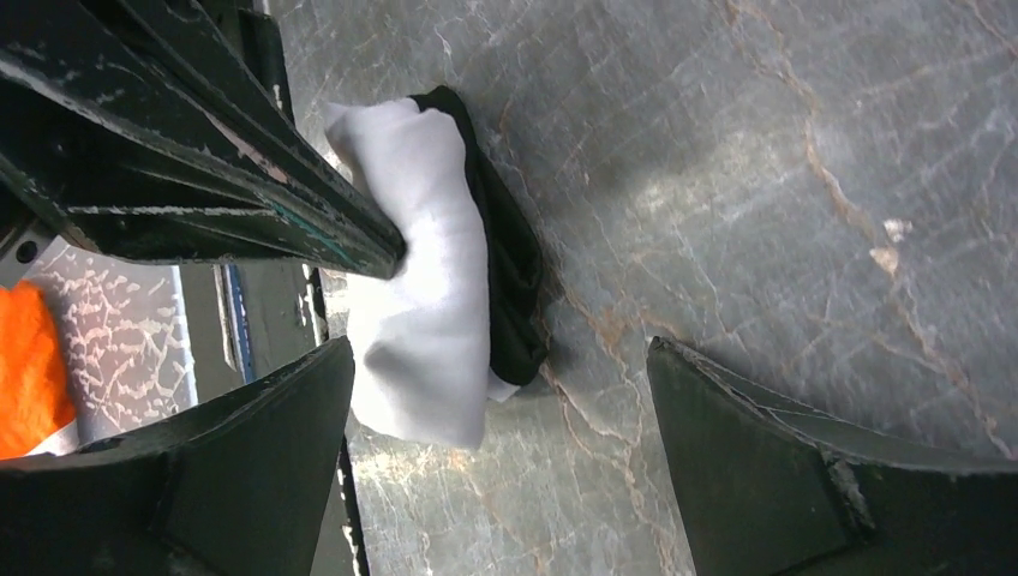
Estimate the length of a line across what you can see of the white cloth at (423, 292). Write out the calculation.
True size ≈ 9.6 cm
Edge pixels: (405, 100), (437, 441)
Size in pixels = √((437 - 405)² + (441 - 100)²) = 342 px
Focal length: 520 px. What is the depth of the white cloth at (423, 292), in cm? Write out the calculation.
Depth = focal length × true size / size in pixels = 520 × 9.6 / 342 = 14.6 cm
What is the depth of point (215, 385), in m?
0.286
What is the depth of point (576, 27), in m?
0.166
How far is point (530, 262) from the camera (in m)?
0.173
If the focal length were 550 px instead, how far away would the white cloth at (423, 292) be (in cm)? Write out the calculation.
Depth = focal length × true size / size in pixels = 550 × 9.6 / 342 = 15.4 cm
